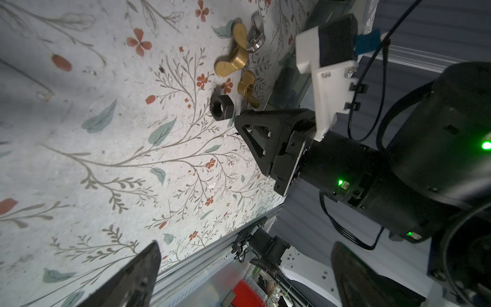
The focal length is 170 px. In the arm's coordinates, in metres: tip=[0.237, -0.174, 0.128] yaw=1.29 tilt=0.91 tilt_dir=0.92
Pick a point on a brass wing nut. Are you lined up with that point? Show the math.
Brass wing nut: at (224, 67)
Where the gripper would land if it went straight down: (139, 154)
Error right in the image ≈ 0.097 m
Error up in the image ≈ 0.045 m
Image right, in the arm's axes = (cos(yaw), sin(yaw)) = (cos(1.29), sin(1.29)) = (0.277, 0.961)
Image up, in the arm's axes = (-sin(yaw), cos(yaw)) = (-0.961, 0.277)
Move = error right · image right + error up · image up = 0.097 · (0.277, 0.961) + 0.045 · (-0.961, 0.277) = (-0.016, 0.106) m
Target = tip + move = (0.237, -0.174) + (-0.016, 0.106) = (0.221, -0.068) m
Length of the move = √((-0.016)² + 0.106²) = 0.107 m
Lined up (within 0.02 m)? 0.107 ≥ 0.02, so no
